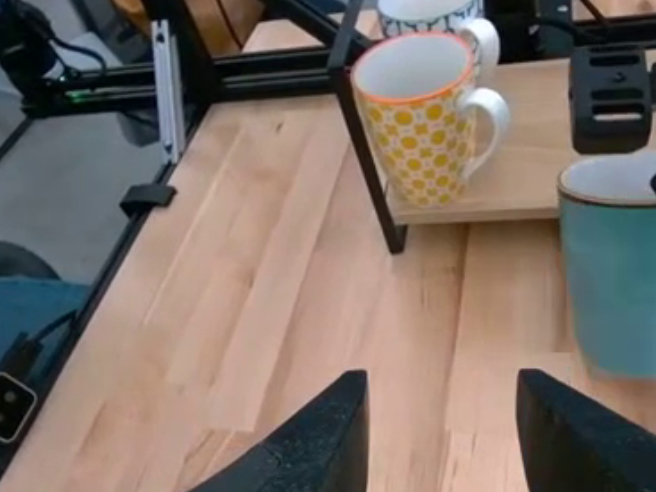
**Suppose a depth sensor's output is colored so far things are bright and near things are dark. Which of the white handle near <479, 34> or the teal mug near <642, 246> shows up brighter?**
The white handle.

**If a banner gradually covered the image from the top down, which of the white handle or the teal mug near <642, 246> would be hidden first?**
The white handle.

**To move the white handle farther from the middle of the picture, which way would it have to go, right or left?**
Right.

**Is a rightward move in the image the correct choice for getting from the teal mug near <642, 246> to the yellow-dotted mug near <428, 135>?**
No.

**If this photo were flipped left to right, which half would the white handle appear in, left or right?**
Left.

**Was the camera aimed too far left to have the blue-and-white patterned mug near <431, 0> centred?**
Yes.

